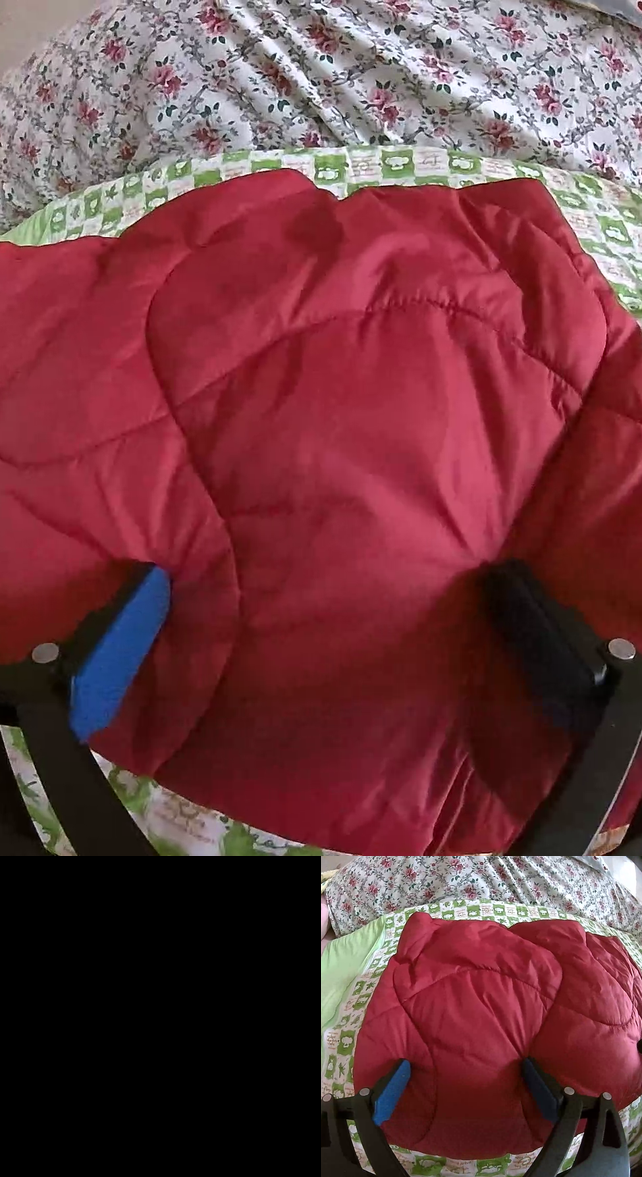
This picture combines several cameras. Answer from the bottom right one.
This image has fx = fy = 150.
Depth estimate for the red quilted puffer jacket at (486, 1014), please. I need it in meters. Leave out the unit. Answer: 0.110
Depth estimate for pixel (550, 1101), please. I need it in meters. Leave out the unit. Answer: 0.066
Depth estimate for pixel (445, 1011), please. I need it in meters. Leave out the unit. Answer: 0.112
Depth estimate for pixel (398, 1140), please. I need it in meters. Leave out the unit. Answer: 0.070
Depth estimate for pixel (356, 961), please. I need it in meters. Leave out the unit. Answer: 0.340
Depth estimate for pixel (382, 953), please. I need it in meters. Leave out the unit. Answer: 0.346
